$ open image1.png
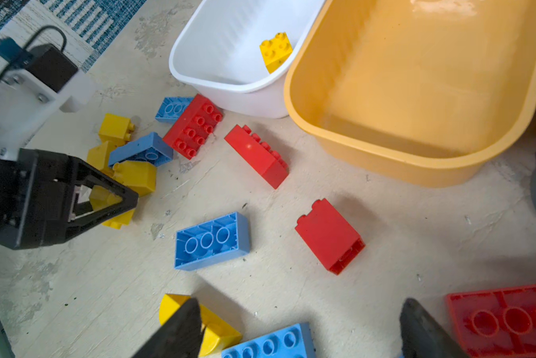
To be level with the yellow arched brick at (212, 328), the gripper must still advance 67mm.
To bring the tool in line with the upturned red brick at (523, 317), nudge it right.
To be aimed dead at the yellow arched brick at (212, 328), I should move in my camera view down.
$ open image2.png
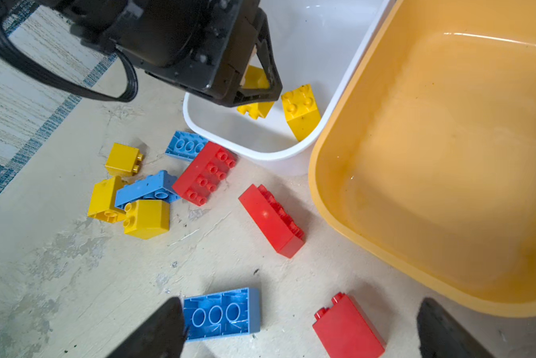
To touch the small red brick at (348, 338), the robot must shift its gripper 31mm right, 88mm down and 51mm forward.
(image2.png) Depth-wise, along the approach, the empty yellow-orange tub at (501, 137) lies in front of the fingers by 151mm.
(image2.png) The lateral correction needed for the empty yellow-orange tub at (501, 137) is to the right.
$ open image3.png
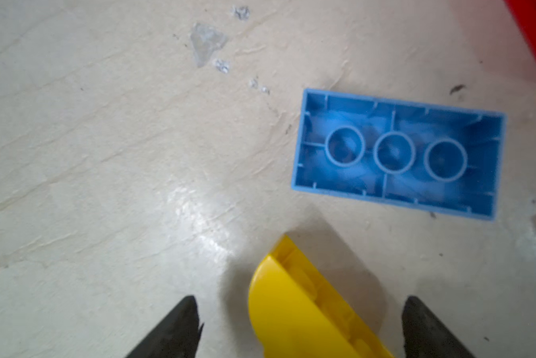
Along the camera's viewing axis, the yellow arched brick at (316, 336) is 81mm out.
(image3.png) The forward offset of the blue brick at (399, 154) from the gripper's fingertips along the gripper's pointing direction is 25mm.
